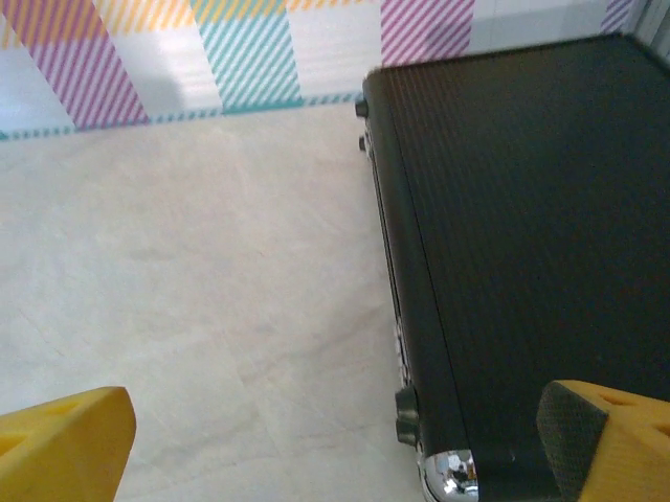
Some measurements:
(1) Range to pixel x=538, y=400? Answer in centimeters. Just the number.
Solution: 14.7
(2) What's the distance from my viewpoint to pixel x=470, y=365? Answer in centimeters. Just the number.
Solution: 15.8
(3) Which lies at a shorter distance from the camera: pixel x=353, y=111 or pixel x=629, y=92?
Solution: pixel x=629, y=92
(4) Estimate the distance between the camera and pixel x=141, y=170. Answer in centimeters. Just the number.
Solution: 38.1
(5) I'd like the distance from the camera to pixel x=339, y=129. Answer in centimeters. Just the number.
Solution: 38.7
(6) Could you estimate how far pixel x=39, y=62 is from the camera? Answer in centimeters. Just the number.
Solution: 41.2
(7) Tell me how far it is between pixel x=629, y=92 and pixel x=141, y=170. Answer in centimeters. Just the number.
Solution: 38.5
